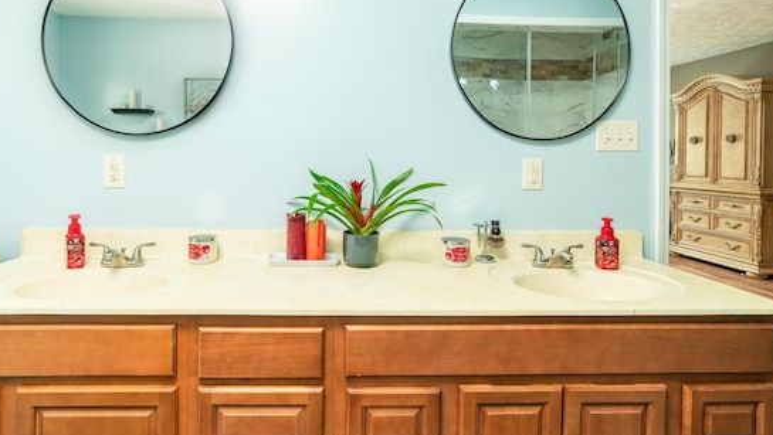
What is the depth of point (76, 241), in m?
1.620
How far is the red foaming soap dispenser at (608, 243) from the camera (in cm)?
164.7
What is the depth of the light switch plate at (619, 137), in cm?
179.8
